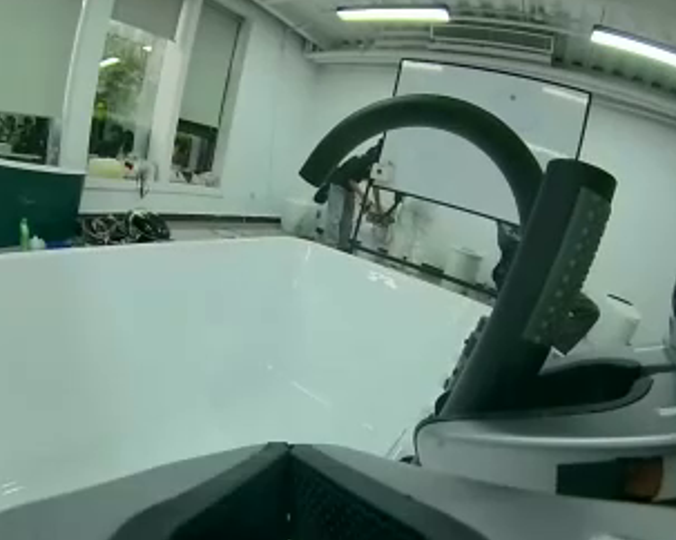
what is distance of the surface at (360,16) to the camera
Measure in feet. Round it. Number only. 10
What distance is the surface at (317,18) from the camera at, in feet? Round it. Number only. 12
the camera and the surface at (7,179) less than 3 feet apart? No.
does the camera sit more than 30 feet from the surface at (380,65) No.
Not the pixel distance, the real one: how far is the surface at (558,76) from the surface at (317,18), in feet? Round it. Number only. 9
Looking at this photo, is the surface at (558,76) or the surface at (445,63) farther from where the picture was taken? surface at (558,76)
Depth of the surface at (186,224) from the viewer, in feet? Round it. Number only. 11
